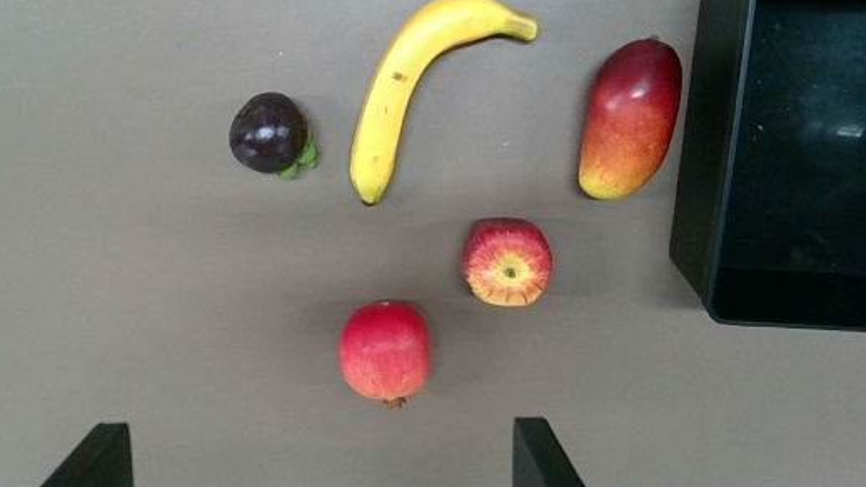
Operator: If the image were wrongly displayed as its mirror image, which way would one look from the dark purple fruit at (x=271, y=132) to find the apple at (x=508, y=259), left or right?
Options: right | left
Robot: left
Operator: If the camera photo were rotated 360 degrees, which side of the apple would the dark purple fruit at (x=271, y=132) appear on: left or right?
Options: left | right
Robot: left
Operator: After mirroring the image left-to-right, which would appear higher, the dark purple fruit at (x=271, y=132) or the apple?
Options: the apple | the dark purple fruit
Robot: the dark purple fruit
